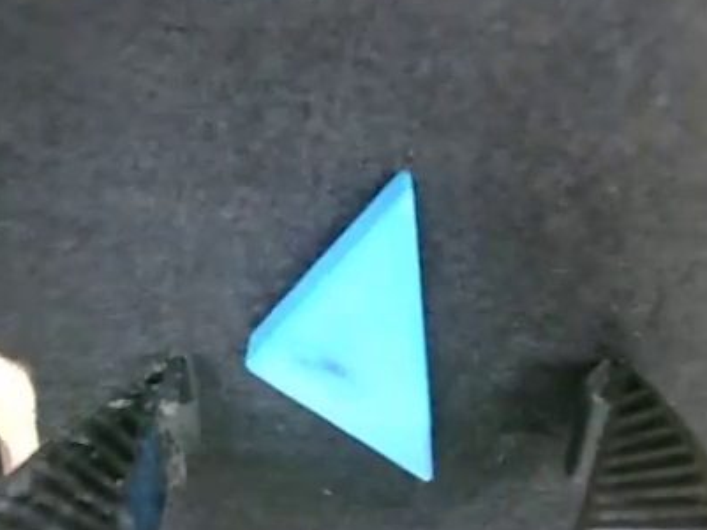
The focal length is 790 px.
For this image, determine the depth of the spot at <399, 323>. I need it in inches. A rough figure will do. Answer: Its depth is about 4in.
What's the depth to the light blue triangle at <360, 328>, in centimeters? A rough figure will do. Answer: Estimated at 11cm.
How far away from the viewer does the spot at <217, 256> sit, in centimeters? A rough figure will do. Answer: I'd estimate 11cm.
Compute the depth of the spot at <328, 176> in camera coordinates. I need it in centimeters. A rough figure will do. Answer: 11cm or so.
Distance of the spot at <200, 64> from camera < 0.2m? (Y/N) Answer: Y
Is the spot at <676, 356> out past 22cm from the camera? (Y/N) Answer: N
